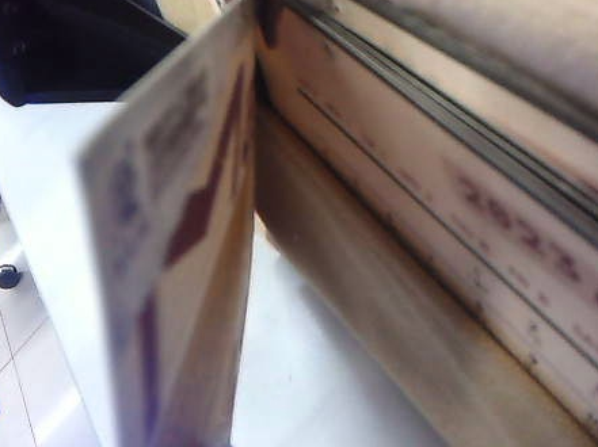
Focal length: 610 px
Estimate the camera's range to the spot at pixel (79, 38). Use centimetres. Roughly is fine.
Approx. 18 cm.
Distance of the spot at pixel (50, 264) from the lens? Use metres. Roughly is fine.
Approx. 0.33 m.
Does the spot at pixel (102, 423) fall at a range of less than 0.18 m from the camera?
No.
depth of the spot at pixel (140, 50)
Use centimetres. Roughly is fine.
Approx. 18 cm.
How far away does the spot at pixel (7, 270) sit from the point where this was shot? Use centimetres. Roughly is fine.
Approx. 154 cm.
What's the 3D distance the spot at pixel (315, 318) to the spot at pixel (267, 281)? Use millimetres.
Approx. 28 mm.
